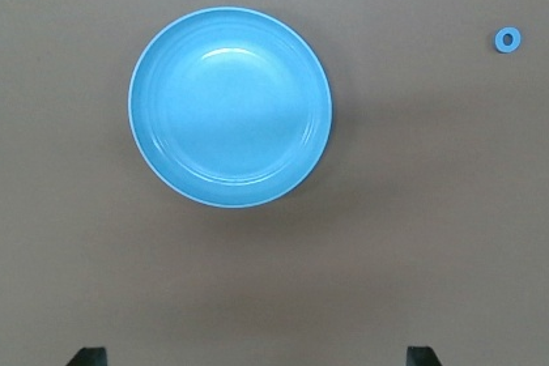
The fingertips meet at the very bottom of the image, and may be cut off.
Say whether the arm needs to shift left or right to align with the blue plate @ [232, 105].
left

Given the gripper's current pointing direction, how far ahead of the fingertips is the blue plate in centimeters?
35.6 cm

